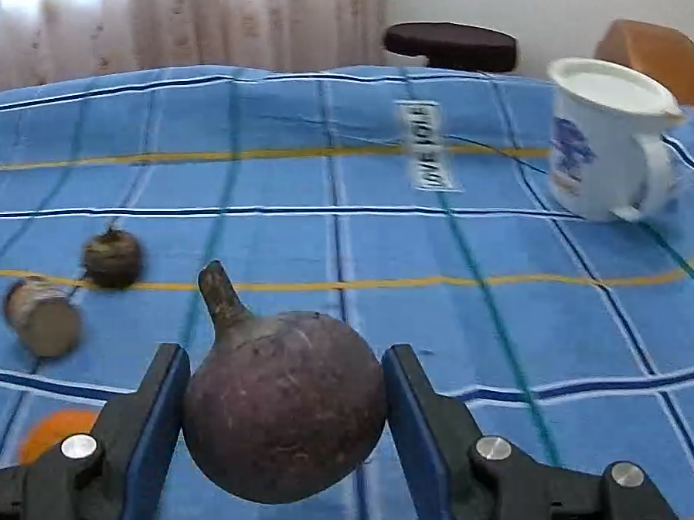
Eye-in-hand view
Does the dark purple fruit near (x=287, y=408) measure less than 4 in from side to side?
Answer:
yes
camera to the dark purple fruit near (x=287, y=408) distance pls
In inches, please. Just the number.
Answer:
3.6
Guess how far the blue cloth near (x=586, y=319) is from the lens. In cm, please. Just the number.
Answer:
20.8
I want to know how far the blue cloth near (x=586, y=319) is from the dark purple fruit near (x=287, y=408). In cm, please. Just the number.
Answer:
19.7
